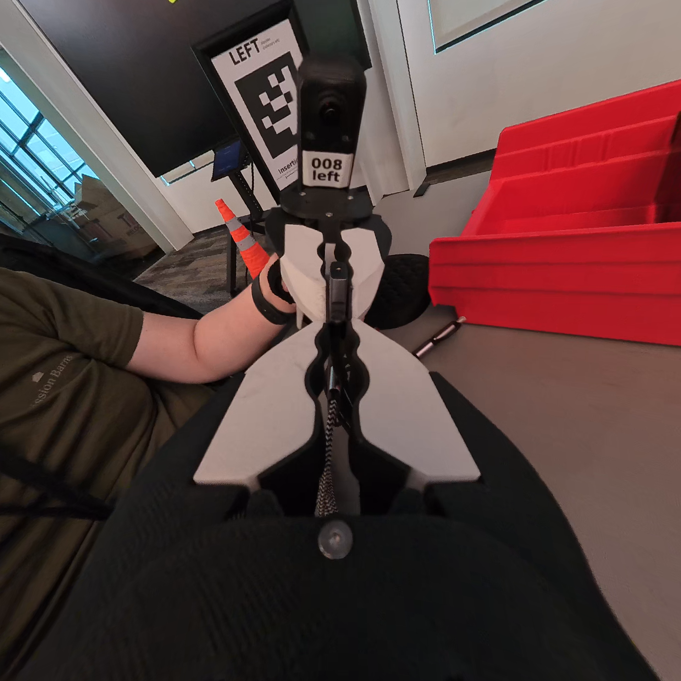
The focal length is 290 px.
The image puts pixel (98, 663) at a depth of 0.04 meters.
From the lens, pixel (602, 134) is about 0.27 meters away.
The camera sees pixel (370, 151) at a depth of 2.35 meters.
